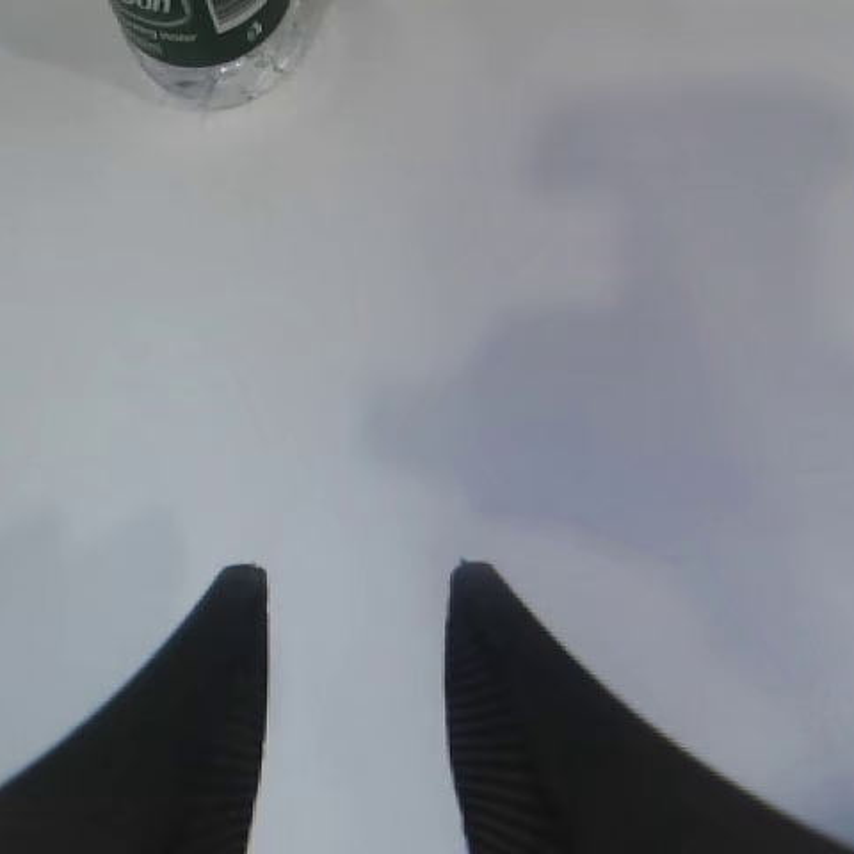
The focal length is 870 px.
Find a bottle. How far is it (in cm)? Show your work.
Position in the image: (216, 54)
Endpoints: (136, 55), (301, 55)
Apparent size = 301 - 136 = 165 px
Physical size ~ 5.6 cm
Distance = focal length * physical size / apparent size = 870 * 5.6 / 165 = 29.5 cm
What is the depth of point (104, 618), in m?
0.27
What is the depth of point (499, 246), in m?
0.28
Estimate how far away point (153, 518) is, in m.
0.27
